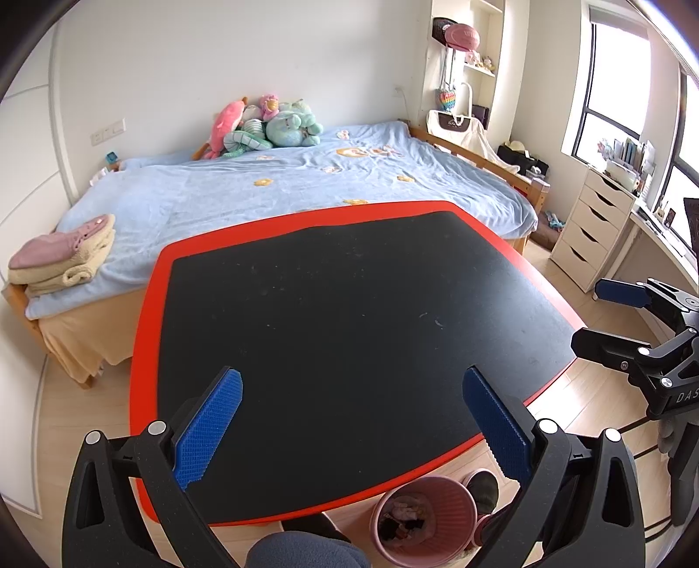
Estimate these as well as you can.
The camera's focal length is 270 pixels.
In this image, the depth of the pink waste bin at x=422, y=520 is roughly 469 mm.
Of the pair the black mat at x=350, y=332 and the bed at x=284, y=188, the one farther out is the bed.
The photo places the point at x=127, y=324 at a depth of 501 mm.
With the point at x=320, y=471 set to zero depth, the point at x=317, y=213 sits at 336 mm.
